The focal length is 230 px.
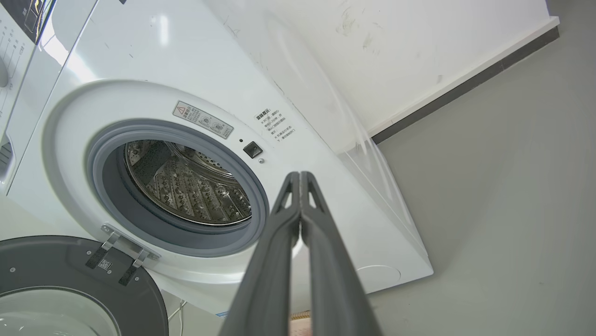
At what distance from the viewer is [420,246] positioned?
0.507 meters

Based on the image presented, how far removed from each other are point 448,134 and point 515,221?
373 mm

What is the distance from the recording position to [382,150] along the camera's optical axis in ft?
3.063

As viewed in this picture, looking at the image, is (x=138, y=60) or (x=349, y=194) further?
(x=349, y=194)

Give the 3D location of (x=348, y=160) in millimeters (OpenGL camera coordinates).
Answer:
(84, 10, -370)

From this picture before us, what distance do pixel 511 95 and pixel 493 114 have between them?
0.285 ft

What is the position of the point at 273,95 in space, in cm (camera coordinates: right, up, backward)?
(-2.8, 8.5, -27.7)

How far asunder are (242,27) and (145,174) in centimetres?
56.6

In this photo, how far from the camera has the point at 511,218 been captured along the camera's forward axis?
47.5 cm

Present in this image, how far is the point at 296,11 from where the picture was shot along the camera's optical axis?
74.5 cm

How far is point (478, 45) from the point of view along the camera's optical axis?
2.400 ft

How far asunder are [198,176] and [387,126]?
76.7 centimetres

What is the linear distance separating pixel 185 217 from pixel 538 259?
772 mm

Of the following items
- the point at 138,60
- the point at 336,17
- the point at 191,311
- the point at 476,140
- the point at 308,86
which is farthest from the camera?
the point at 191,311

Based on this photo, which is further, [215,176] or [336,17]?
[215,176]

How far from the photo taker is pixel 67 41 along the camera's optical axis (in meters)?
0.257

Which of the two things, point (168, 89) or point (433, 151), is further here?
point (433, 151)

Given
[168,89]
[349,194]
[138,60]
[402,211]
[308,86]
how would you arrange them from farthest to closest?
1. [402,211]
2. [308,86]
3. [349,194]
4. [168,89]
5. [138,60]

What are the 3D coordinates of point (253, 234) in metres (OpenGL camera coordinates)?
(-0.089, -0.140, -0.465)

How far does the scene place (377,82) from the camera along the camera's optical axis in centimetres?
84.6

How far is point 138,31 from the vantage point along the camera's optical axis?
24.5cm

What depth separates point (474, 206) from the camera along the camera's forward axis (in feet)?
1.803

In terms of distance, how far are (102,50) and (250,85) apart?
180 mm
